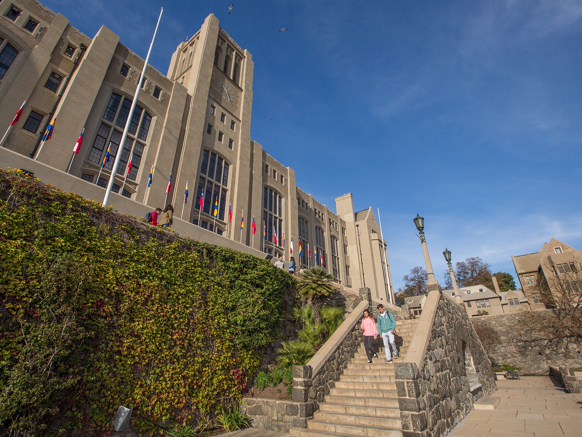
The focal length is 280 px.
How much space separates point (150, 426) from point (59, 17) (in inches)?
1044

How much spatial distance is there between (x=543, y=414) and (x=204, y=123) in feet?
90.9

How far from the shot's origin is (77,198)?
23.6 feet

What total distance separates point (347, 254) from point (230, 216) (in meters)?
27.8

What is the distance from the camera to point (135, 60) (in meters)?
22.7

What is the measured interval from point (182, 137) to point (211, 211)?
6.69 meters

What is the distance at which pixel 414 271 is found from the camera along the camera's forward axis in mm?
59269

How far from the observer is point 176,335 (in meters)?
7.73

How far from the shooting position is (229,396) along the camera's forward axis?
8.47m

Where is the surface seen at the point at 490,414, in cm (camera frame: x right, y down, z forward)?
(664, 651, 942)

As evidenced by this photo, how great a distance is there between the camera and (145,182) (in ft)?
66.7

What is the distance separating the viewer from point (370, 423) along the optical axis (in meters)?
6.59

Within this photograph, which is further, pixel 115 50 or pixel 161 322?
pixel 115 50

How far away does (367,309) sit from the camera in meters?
11.7

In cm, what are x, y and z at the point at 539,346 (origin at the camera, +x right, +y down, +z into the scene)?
(2466, 1268, 2815)

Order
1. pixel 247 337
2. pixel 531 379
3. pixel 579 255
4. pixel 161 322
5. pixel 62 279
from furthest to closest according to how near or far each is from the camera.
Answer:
pixel 579 255 → pixel 531 379 → pixel 247 337 → pixel 161 322 → pixel 62 279

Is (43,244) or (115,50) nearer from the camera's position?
(43,244)

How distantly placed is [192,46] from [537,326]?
45.6m

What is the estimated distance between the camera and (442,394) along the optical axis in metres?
7.92

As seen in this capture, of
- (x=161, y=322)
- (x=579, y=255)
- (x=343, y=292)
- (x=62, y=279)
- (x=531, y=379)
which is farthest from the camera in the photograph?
(x=579, y=255)

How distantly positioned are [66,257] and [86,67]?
18.9 metres

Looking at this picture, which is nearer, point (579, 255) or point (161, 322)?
point (161, 322)

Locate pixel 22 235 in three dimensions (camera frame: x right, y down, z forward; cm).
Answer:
(-564, 36, 589)
